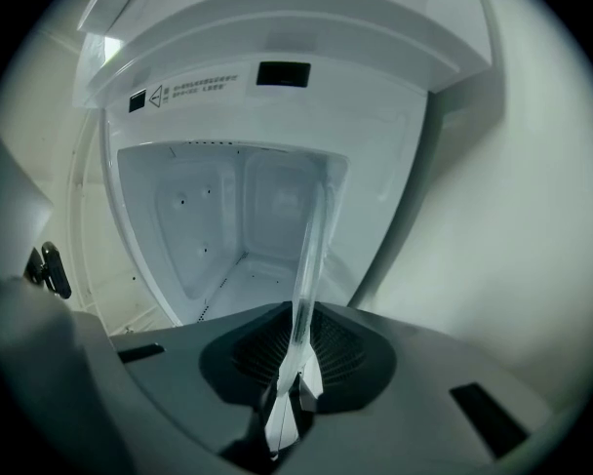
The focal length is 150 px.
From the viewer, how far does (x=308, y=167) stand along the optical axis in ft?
0.942

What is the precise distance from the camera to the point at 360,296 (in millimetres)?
121

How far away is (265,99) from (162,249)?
0.186 meters

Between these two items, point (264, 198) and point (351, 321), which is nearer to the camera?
point (351, 321)

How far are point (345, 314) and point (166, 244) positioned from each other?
0.206 meters

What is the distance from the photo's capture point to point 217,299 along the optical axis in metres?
0.273

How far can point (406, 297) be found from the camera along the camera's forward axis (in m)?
0.068

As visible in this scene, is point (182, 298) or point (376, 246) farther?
point (182, 298)

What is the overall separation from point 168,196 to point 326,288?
0.205m

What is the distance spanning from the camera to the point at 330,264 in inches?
3.31

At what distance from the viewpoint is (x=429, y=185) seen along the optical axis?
0.199 ft

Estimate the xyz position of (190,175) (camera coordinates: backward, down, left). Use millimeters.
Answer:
(-177, -90, 154)

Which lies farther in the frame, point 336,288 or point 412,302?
point 336,288

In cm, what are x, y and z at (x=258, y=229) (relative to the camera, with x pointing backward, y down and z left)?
(-37.9, -2.0, 9.9)

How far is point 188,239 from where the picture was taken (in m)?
0.212

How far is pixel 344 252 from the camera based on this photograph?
0.079 meters

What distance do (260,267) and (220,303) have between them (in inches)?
5.71

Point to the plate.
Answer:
[312,261]
